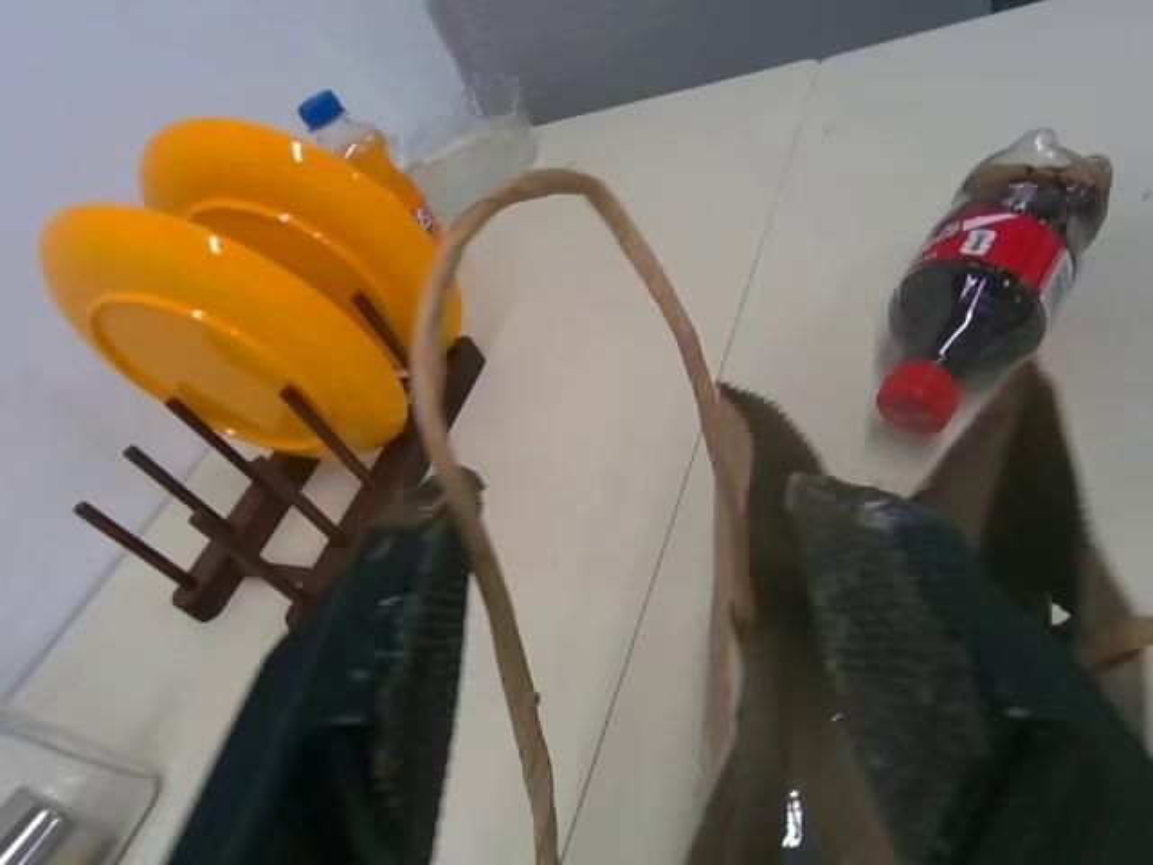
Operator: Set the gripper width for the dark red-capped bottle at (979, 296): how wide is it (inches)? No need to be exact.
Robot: Around 2 inches.
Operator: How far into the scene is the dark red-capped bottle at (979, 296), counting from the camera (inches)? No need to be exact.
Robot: Around 11 inches.
